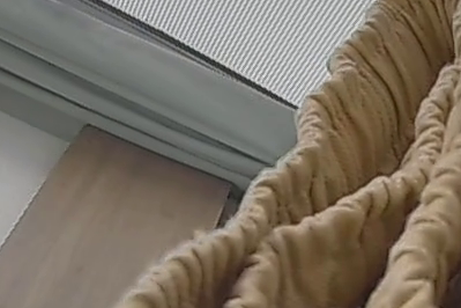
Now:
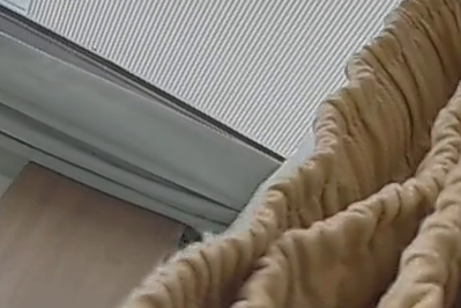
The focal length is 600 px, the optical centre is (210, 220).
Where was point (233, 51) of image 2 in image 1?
[279, 21]
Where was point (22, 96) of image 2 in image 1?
[83, 62]
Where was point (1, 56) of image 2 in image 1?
[64, 25]
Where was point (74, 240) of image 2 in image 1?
[130, 196]
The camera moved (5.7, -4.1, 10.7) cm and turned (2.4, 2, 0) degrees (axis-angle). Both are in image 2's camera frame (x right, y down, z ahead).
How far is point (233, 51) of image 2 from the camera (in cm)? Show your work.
Same point in image 1: (279, 21)
Lens distortion: too large to triangulate
Depth ≈ 115.7 cm
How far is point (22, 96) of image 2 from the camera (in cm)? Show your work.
Same point in image 1: (83, 62)
Lens distortion: too large to triangulate
Depth ≈ 116.6 cm
